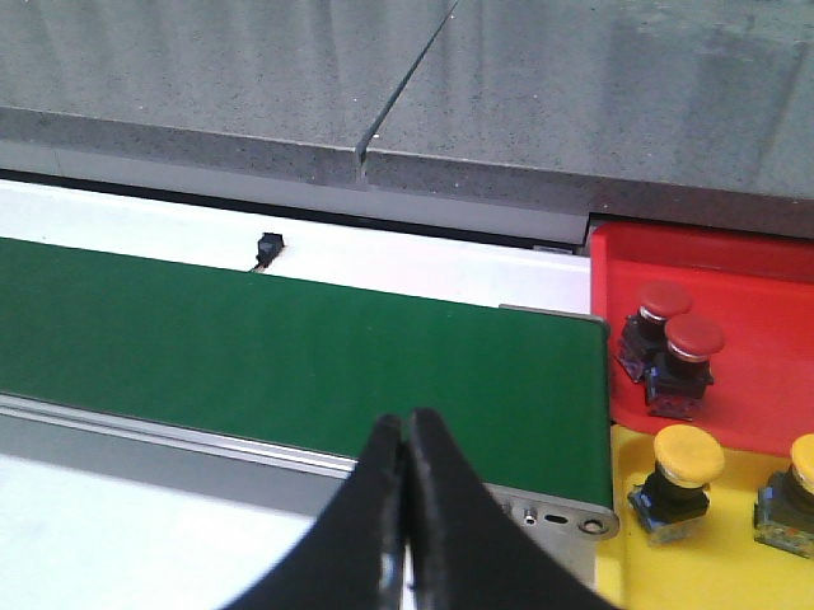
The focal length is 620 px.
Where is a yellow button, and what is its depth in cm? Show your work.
Location: (688, 451)
Opposite edges: (688, 426), (688, 487)
Size in the image = 487 - 426 = 61 px
Real size ≈ 3.5 cm
Depth = focal length * real size / size in the image = 620 * 3.5 / 61 = 35.6 cm
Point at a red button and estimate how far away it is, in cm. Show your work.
Location: (665, 299)
Opposite edges: (640, 299), (691, 299)
Size in the image = 691 - 640 = 51 px
Real size ≈ 3.5 cm
Depth = focal length * real size / size in the image = 620 * 3.5 / 51 = 42.5 cm
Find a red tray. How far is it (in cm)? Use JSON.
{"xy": [751, 285], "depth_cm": 58.0}
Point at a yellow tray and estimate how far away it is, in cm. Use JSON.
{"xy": [716, 568], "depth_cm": 37.7}
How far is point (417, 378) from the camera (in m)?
0.408
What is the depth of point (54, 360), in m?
0.423
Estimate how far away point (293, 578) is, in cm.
6.6
